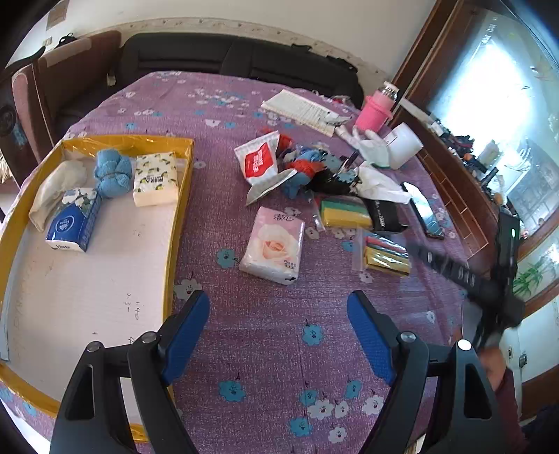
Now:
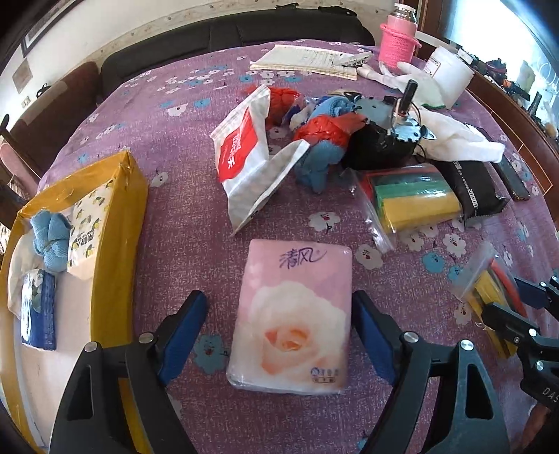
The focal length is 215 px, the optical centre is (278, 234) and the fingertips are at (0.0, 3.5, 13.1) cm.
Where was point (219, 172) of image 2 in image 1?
[245, 172]
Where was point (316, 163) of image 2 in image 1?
[295, 182]
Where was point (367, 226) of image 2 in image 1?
[314, 218]
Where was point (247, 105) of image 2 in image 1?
[265, 141]
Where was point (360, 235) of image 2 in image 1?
[309, 222]
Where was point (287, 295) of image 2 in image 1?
[275, 229]
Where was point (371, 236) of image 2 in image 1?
[315, 224]
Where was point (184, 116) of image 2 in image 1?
[216, 129]
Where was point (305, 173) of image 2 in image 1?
[288, 186]
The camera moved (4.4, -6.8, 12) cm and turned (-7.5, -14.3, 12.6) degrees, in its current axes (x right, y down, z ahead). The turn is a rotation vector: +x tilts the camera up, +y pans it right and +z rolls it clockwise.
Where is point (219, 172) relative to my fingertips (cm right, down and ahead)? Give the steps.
Same point in image 1: (245, 172)
Lens distortion: small
Corrected for the turn = (245, 172) rotated by (7.5, 14.3, -12.6) degrees = (282, 145)
Parallax in x = 282 - 219 = 63 px
Pixels from centre = 282 - 278 = 4 px
Depth = (focal length * move right - pixels from centre * move ahead) / parallax = (215 * 4.4 - 4 * 12) / 63 = (946 - 48) / 63 = 898 / 63 = 14.3 cm
Right of the camera ~ -4.2 cm
Down from the camera ~ -4.4 cm
From the fingertips = (right, down, depth) - fingertips = (-4.2, -4.4, 14.3) - (0.0, 3.5, 13.1) = (-4.2, -7.9, 1.2) cm
Is that point where the fingertips would close? no
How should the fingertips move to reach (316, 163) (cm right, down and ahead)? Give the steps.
Same point in image 1: (295, 182)
Lens distortion: small
Corrected for the turn = (295, 182) rotated by (7.5, 14.3, -12.6) degrees = (336, 139)
Parallax in y = 139 - 163 = -24 px
Pixels from centre = 139 - 234 = -95 px
Depth = (focal length * move down - pixels from centre * move ahead) / parallax = (215 * (-6.8) - (-95) * 12) / (-24) = (-1462 - (-1140)) / (-24) = -322 / (-24) = 13.4 cm
Right of the camera ~ 2.5 cm
Down from the camera ~ -4.6 cm
From the fingertips = (right, down, depth) - fingertips = (2.5, -4.6, 13.4) - (0.0, 3.5, 13.1) = (2.5, -8.1, 0.3) cm
Is that point where the fingertips would close? no
